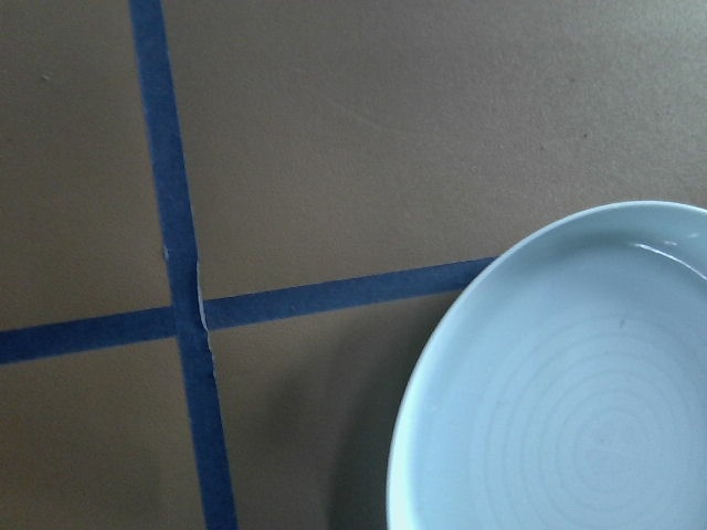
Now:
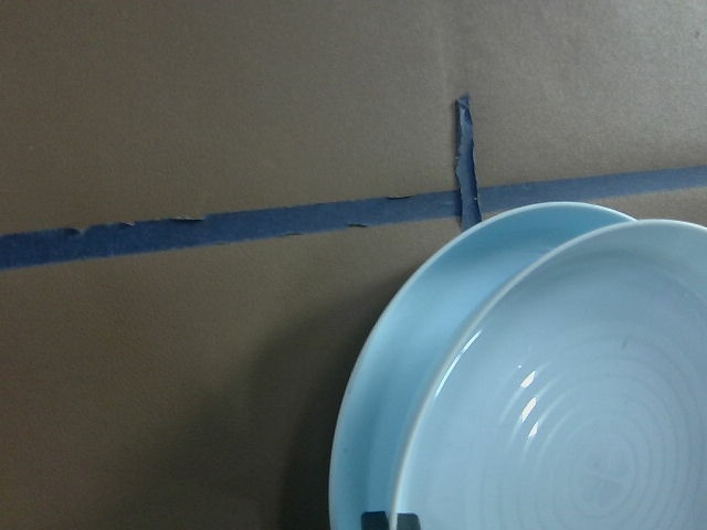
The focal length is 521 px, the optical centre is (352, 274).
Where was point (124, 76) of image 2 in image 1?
out of view
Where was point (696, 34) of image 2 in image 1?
out of view
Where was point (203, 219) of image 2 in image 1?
out of view
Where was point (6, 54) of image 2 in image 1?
out of view
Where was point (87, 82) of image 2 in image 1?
out of view
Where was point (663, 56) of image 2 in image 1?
out of view
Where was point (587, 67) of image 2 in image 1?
out of view
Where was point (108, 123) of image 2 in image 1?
out of view
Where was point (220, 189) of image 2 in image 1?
out of view
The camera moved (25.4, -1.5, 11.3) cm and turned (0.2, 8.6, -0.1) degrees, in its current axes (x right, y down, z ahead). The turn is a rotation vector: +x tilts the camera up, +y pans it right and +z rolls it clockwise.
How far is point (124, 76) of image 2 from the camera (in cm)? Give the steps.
In image 1: out of view, so can't triangulate
Depth ≈ 15.8 cm
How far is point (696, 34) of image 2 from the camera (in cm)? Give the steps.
In image 1: out of view, so can't triangulate
Depth ≈ 24.3 cm
